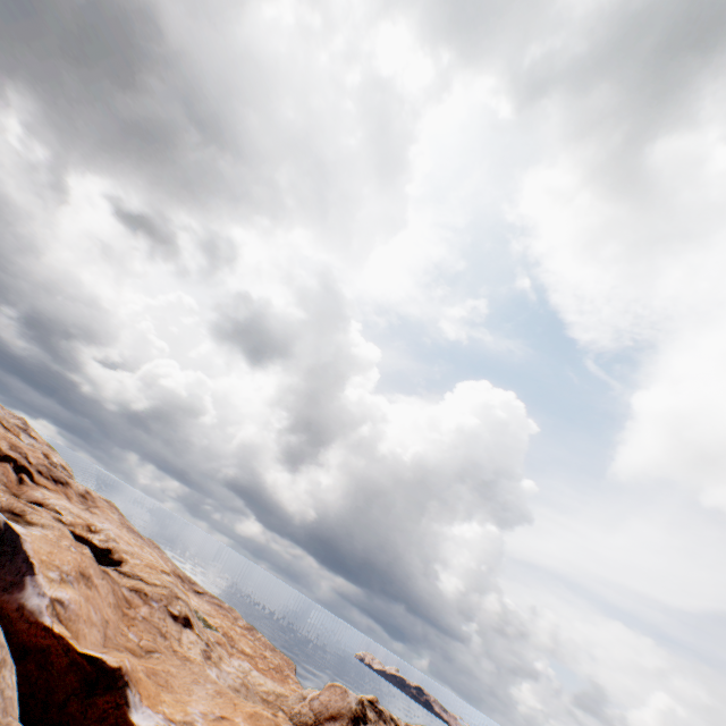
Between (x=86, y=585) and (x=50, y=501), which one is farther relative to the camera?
(x=50, y=501)

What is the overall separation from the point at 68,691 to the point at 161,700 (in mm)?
4728

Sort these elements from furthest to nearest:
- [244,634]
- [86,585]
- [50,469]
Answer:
[244,634] > [50,469] > [86,585]

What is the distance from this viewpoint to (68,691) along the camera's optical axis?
18578mm

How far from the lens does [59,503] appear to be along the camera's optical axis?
131ft

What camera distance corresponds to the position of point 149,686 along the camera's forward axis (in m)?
20.3

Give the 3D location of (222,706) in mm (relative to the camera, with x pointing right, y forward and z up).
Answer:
(-9244, 23953, -22643)

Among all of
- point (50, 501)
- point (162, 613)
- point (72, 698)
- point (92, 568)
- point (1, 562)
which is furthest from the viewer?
point (50, 501)

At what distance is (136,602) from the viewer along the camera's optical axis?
28.7m

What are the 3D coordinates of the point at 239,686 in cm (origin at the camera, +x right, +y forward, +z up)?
(-1047, 3089, -2756)

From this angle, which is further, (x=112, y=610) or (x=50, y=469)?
(x=50, y=469)

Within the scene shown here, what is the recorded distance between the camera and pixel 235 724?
22.6 metres

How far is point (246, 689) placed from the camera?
103 ft

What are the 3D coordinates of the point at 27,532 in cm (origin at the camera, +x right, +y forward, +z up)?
(-2109, 2284, -1067)

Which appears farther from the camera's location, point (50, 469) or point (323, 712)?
point (50, 469)

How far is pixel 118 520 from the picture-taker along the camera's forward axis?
4903cm

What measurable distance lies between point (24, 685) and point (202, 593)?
39.3 meters

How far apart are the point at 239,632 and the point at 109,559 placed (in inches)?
997

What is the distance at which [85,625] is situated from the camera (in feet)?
71.0

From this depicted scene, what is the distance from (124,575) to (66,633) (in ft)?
46.0

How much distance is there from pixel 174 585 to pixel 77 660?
58.0 feet

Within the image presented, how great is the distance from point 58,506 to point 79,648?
27.0 metres

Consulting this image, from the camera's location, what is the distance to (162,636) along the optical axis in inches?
1110
